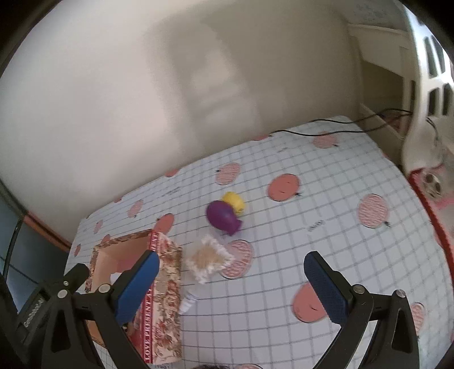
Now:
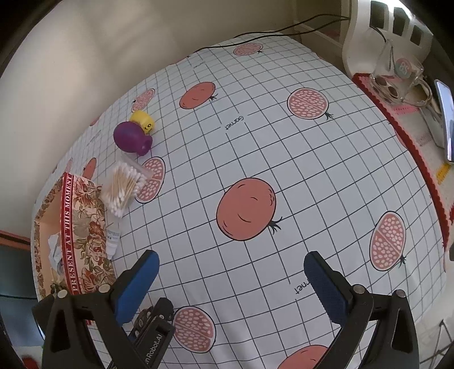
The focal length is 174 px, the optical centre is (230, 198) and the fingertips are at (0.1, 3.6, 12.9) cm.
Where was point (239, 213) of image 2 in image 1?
[310, 302]
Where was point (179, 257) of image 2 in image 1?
[254, 328]
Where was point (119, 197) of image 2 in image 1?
[207, 269]
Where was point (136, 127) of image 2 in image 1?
[229, 209]
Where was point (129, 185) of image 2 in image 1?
[218, 261]
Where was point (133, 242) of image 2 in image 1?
[210, 307]
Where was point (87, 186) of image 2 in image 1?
[170, 246]
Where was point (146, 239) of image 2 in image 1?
[224, 308]
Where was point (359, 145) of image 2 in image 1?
[405, 251]
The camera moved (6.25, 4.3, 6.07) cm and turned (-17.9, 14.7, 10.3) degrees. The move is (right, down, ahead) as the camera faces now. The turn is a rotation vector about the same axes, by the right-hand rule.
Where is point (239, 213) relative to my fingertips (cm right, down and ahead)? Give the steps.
In image 1: (310, 302)
Lens distortion: too large to triangulate
Depth by eye ≈ 18.7 cm
Right of the camera = (x - centre x) * depth / focal length = (239 - 230) * 18.7 / 174 = 1.0 cm
Down from the camera = (y - centre y) * depth / focal length = (213 - 198) * 18.7 / 174 = 1.6 cm
From the fingertips = (right, down, depth) - fingertips = (1.0, 1.6, 18.7) - (0.1, 3.6, 12.9) = (0.9, -2.0, 5.8) cm
Would closing now pinch that exact spot? no
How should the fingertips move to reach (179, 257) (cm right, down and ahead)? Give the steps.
In image 1: (254, 328)
Lens distortion: too large to triangulate
Depth by eye ≈ 18.9 cm
Right of the camera ≈ -5.9 cm
Down from the camera ≈ 6.9 cm
From the fingertips = (right, down, depth) - fingertips = (-5.9, 6.9, 18.9) - (0.1, 3.6, 12.9) = (-6.0, 3.3, 6.0) cm
Would closing now pinch that exact spot? no
